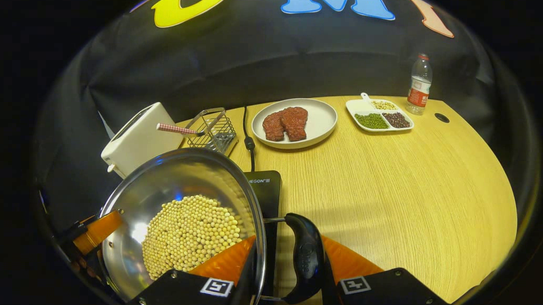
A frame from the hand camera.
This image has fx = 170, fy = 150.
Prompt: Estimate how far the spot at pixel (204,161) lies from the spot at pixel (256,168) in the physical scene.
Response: 15.0 cm

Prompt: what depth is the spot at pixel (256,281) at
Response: 8.0 cm

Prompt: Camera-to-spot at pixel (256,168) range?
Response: 34.0 cm

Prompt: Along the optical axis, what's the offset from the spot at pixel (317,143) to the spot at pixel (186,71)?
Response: 12.3 cm

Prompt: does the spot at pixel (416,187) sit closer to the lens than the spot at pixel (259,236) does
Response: No

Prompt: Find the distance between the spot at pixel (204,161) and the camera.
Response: 20.3 cm

